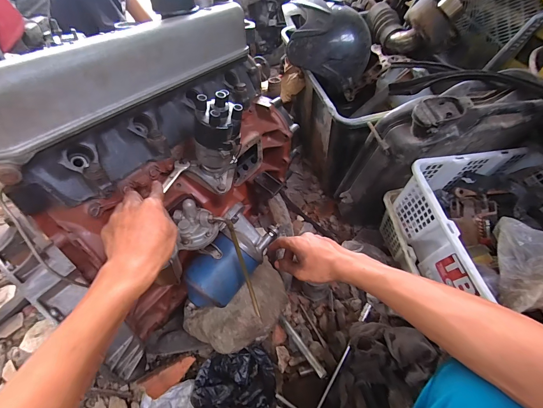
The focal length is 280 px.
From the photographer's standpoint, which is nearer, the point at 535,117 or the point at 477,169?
the point at 535,117

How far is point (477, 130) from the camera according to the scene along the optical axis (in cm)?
57.7

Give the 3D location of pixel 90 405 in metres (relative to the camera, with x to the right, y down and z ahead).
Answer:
(-0.431, 0.476, 0.672)

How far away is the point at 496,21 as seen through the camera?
78.6 centimetres

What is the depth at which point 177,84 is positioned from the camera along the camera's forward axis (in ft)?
1.540

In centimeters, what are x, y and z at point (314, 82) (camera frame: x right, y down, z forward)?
(12.5, -35.6, 83.0)

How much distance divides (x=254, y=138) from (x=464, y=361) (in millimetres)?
499

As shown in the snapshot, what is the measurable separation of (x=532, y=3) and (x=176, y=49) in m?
0.881

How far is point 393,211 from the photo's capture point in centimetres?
68.3

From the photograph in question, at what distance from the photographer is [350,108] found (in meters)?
1.066

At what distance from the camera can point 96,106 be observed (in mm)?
376

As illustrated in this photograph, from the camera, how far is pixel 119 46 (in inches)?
14.72

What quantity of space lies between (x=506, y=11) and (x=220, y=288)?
100.4cm

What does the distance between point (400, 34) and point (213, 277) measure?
0.913 metres

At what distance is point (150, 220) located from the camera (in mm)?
331

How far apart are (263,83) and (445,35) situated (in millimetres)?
538

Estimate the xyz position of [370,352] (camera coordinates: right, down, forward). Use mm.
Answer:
(211, 316, 629)

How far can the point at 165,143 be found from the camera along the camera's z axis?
18.01 inches

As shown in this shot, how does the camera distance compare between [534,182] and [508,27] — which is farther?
[508,27]

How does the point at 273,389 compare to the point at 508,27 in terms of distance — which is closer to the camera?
the point at 273,389

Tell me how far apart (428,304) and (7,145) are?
508 mm

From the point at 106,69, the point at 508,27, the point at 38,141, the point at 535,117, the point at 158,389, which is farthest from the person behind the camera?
the point at 508,27

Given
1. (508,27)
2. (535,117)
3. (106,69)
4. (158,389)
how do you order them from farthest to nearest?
(508,27) > (158,389) > (535,117) > (106,69)
